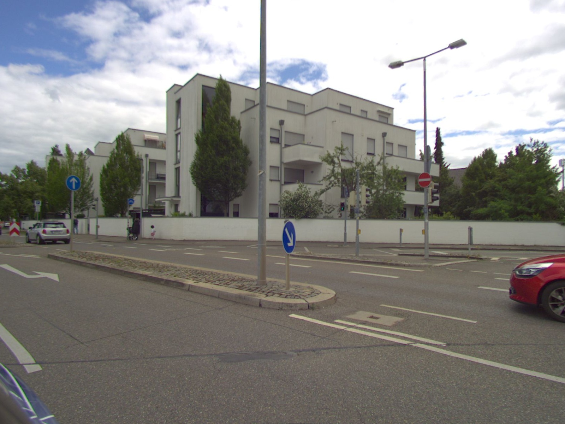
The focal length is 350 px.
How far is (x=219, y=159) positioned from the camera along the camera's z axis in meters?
24.6

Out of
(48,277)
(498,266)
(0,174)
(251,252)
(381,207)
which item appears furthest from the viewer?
(0,174)

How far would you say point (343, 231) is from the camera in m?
23.8

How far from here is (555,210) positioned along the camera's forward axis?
23059 mm

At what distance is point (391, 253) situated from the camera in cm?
1729

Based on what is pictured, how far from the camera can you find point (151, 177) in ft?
148

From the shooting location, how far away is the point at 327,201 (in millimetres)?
27103

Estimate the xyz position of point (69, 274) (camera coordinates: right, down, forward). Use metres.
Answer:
(-5.58, 1.60, 9.53)

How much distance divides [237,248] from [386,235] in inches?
402

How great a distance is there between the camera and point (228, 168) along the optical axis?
81.3 ft

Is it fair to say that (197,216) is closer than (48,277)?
No

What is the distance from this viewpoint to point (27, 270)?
34.2 ft

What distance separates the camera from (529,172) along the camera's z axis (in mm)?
24204

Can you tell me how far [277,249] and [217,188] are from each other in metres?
8.02

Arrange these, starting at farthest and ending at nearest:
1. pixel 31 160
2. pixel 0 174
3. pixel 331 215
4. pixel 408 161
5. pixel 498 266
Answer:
pixel 31 160 > pixel 0 174 > pixel 408 161 > pixel 331 215 > pixel 498 266

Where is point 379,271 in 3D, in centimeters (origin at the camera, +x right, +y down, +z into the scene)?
(287, 172, 1034)

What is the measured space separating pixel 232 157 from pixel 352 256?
13.2 meters

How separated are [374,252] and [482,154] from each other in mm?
22888

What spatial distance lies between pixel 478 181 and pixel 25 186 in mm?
54088

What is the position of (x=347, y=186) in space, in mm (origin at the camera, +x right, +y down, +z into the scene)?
(4585, -1790, 24762)

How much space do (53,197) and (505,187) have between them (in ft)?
159

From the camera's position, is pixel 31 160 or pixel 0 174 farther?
pixel 31 160

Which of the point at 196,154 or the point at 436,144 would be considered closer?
the point at 196,154
